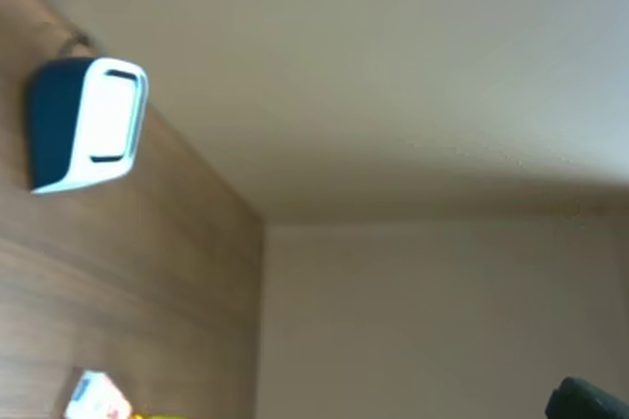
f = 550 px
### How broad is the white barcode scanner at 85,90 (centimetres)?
10.2 centimeters

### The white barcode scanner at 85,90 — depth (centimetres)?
45.3 centimeters

